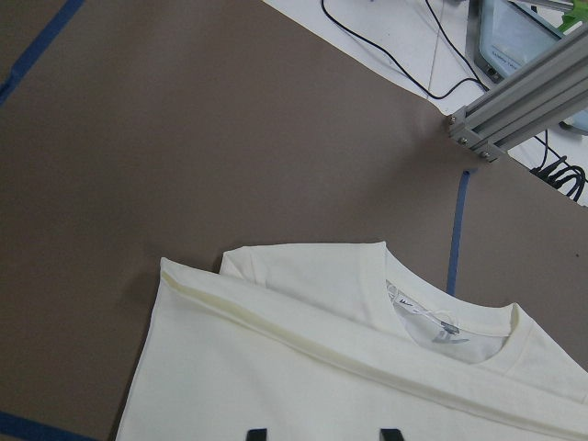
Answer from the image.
Input: Depth-wise, which is further back, the point at column 561, row 314 or the point at column 332, row 388?
Output: the point at column 561, row 314
Input: Find the depth of the point at column 243, row 30.
Output: ~16in
Input: Which is closer to where the photo was taken from, the point at column 133, row 396 or the point at column 446, row 322?
Output: the point at column 133, row 396
Input: What's the distance between the point at column 184, row 194 and the point at column 561, row 314?
Output: ~17in
Input: Check whether the distance from the camera to the point at column 224, row 198 exceeds 5.8in. Write 1 for yes and 0 for no.
Output: 1
Input: Depth to the point at column 184, row 194, please.
Output: ~13in
